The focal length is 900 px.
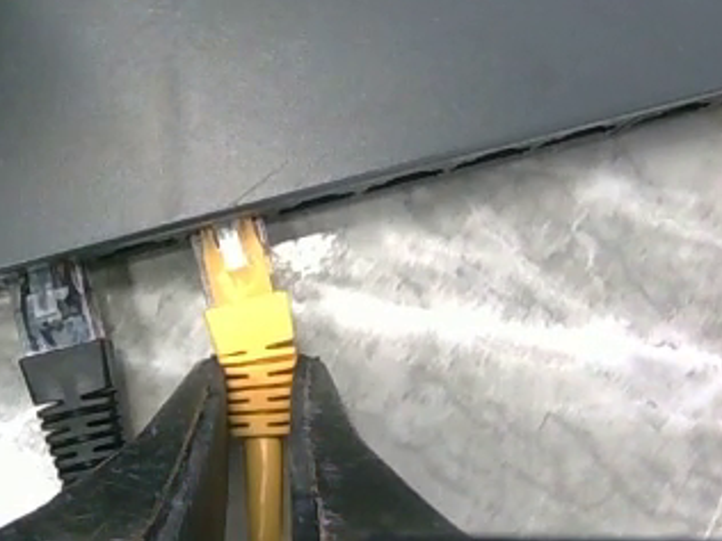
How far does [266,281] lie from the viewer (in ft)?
0.476

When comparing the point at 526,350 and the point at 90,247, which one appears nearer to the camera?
the point at 90,247

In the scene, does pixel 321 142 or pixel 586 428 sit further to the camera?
pixel 586 428

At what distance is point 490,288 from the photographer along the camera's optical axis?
6.21 inches

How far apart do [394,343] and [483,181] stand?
0.032 m

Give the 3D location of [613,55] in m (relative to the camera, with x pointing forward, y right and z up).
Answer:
(0.139, 0.038, 0.033)

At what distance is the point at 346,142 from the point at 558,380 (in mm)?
57

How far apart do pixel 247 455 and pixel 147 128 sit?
5.4 centimetres

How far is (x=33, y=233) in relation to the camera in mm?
129

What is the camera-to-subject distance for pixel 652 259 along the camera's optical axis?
161 millimetres

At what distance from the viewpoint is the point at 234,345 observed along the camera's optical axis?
0.142 m

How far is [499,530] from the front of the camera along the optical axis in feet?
0.505

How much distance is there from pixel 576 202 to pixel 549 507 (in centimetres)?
5.3

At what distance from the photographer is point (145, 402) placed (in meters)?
0.150

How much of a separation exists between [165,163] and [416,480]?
6.8 cm

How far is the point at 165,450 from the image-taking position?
10.1cm

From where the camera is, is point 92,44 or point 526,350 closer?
point 92,44

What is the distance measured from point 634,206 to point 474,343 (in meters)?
0.037

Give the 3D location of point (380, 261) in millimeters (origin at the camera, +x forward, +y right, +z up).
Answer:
(156, 3, 2)

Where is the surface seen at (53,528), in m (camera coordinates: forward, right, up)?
(0.077, -0.027, -0.023)

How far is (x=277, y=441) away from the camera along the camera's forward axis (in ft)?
0.474
